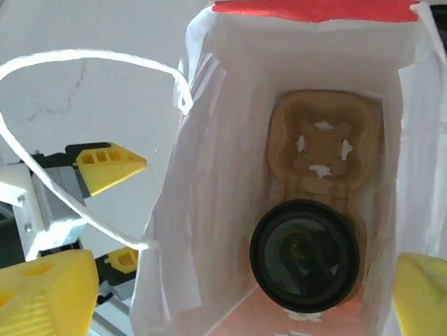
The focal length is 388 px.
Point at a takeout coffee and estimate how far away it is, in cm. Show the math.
Location: (306, 252)
Endpoints: (297, 200), (313, 312)
Size in pixels = sqrt((313 - 297)^2 + (312 - 200)^2) = 113 px
Physical size: about 8.7 cm
Distance = focal length * physical size / size in pixels = 388 * 8.7 / 113 = 29.9 cm
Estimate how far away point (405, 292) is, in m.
0.09
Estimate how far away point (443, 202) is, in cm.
17.8
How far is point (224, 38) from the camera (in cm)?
23.0
